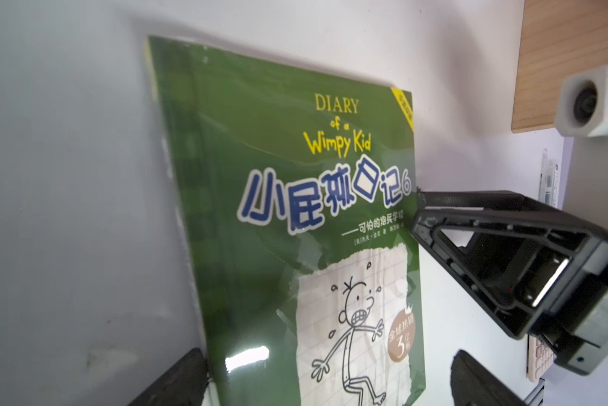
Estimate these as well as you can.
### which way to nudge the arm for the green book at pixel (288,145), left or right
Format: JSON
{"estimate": "left"}

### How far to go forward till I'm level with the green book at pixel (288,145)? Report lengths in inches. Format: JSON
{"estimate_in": 2.0}

